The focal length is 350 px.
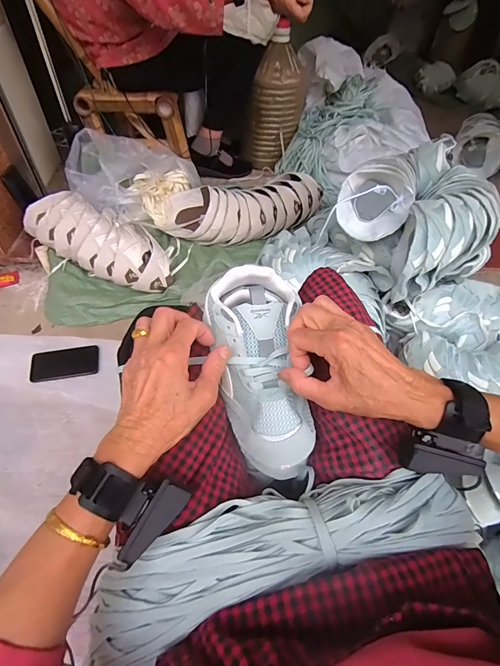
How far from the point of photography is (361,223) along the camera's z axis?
77.8cm

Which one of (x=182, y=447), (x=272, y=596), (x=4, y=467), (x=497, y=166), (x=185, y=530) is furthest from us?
(x=497, y=166)

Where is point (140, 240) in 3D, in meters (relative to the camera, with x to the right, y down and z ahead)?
(-0.281, -0.238, 0.885)

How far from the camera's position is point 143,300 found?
911mm

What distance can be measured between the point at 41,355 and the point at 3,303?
22.6 centimetres

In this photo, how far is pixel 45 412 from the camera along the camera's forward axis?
2.566 ft

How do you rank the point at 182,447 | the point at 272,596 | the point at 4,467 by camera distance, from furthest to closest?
the point at 4,467
the point at 182,447
the point at 272,596

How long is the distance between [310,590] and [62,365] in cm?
75.9

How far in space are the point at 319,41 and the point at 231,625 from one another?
1629 mm

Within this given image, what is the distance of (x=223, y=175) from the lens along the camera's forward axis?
3.989ft

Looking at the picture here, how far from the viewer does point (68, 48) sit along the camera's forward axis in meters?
0.914

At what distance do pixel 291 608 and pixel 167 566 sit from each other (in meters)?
0.112

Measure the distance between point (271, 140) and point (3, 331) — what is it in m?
1.025

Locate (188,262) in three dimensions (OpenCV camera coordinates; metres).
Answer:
(-0.172, -0.199, 0.973)

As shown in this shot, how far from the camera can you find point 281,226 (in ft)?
3.294

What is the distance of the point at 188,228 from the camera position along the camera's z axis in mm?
1011

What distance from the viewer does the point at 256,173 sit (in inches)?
50.72

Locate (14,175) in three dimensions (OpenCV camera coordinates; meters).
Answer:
(-0.689, -0.461, 1.013)

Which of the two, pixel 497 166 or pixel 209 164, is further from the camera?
pixel 497 166

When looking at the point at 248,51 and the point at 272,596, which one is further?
the point at 248,51

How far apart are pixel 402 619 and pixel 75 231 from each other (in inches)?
36.79

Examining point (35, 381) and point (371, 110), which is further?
point (371, 110)

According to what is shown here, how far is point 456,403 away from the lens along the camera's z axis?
296 millimetres
